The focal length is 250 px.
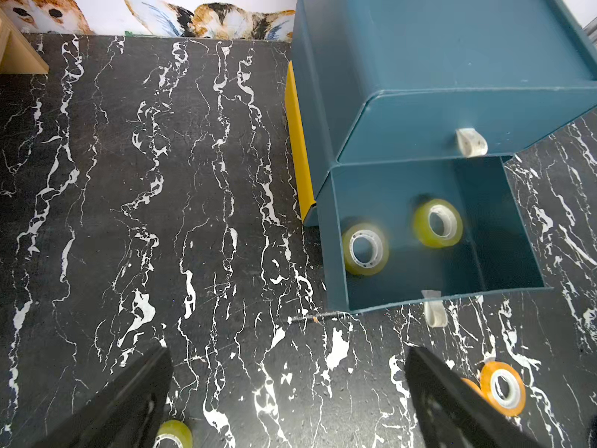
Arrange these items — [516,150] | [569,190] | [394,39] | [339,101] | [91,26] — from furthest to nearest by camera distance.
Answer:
[569,190] > [91,26] > [516,150] > [339,101] > [394,39]

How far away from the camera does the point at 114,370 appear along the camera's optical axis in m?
0.267

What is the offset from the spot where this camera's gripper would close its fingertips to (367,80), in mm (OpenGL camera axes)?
(44, 130, -56)

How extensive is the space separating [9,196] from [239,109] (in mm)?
313

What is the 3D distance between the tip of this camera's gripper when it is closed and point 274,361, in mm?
224

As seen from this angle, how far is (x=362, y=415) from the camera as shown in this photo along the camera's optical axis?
0.293m

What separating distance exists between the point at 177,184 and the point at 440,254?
1.115 feet

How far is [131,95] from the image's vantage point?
36.9 cm

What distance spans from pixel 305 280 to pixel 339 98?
0.211 m

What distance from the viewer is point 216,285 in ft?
1.013

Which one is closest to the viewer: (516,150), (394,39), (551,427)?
(394,39)

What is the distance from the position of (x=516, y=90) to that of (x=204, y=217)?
32.2 cm

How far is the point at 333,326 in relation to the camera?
316mm

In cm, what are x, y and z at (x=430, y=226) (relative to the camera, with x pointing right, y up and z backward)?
(14.3, -0.2, -27.7)

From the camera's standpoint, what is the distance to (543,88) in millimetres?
166

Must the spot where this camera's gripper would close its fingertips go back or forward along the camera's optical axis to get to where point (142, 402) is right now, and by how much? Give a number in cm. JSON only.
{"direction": "back", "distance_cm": 2.2}

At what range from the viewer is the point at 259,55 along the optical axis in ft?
1.415

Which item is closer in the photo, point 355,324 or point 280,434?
point 280,434

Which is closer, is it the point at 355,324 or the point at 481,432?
the point at 481,432

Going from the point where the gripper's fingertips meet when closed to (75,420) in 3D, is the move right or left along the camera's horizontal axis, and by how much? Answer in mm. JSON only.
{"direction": "left", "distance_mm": 49}

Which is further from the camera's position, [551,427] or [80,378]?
[551,427]

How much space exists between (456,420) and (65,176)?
442 millimetres

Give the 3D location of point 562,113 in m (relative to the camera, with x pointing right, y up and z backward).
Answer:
(0.197, 0.078, -0.192)

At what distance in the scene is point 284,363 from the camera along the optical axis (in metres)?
0.295

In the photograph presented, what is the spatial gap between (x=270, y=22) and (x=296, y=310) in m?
0.465

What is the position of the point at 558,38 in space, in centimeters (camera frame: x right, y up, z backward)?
(18.9, 12.7, -18.6)

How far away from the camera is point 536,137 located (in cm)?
21.9
